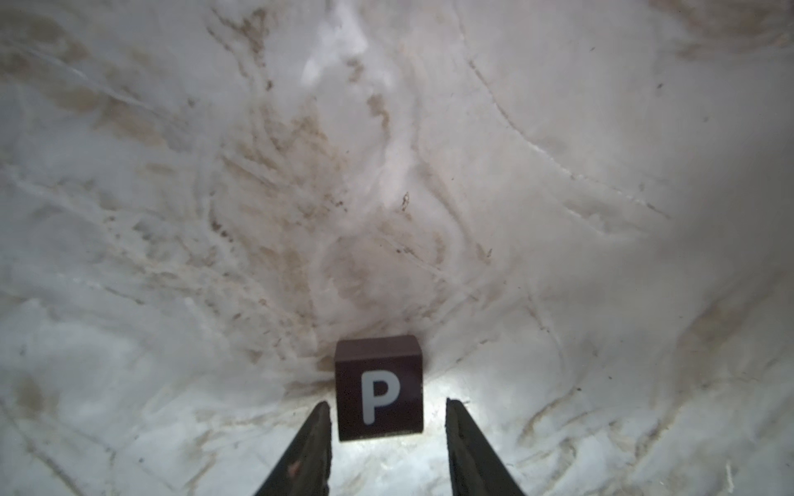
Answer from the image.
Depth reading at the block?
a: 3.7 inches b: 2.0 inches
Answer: a
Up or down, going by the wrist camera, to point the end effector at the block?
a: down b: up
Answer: b
